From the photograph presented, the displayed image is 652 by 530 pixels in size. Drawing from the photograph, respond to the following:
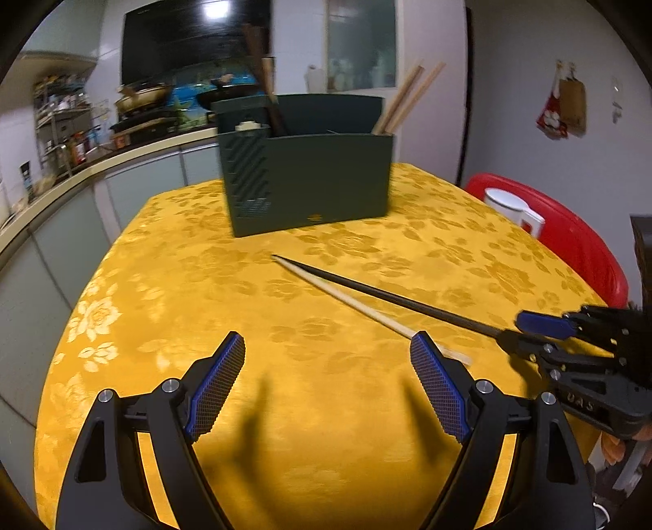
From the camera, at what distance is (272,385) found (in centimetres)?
14.4

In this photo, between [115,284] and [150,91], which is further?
[150,91]

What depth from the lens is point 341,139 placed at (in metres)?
0.253

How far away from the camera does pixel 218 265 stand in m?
0.246

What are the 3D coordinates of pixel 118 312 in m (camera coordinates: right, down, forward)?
(-0.205, 0.041, 0.185)

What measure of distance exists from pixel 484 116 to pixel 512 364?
7.472 feet

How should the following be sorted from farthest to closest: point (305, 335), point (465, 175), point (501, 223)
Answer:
point (465, 175) > point (501, 223) > point (305, 335)

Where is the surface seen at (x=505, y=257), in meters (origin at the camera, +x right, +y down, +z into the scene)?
(0.228, -0.018, 0.259)

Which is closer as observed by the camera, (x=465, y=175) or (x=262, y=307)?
(x=262, y=307)

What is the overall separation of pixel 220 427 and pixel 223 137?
25.4 cm

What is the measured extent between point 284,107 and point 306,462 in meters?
0.331

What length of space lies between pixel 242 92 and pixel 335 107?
0.900m

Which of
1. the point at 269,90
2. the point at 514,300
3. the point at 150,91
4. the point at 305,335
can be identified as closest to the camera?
the point at 305,335

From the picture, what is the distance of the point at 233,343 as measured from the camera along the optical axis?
10.4cm

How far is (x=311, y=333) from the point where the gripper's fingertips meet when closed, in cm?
5.0

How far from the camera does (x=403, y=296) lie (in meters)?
0.209

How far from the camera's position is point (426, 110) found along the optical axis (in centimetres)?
70.3

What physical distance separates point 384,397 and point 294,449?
62mm

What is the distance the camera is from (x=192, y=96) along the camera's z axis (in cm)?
101.5

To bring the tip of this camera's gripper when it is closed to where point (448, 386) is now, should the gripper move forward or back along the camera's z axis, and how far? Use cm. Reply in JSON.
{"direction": "back", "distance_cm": 5.7}

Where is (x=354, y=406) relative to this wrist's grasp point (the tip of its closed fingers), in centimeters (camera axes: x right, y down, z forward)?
(1.7, 4.6, 0.2)

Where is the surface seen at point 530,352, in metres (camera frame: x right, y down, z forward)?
(0.141, 0.056, 0.123)

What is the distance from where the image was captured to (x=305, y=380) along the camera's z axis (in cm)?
14.8

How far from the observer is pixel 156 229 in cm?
32.2

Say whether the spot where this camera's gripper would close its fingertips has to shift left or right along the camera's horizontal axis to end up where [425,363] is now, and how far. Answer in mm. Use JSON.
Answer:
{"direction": "right", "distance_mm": 42}

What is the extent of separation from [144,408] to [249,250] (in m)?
0.221
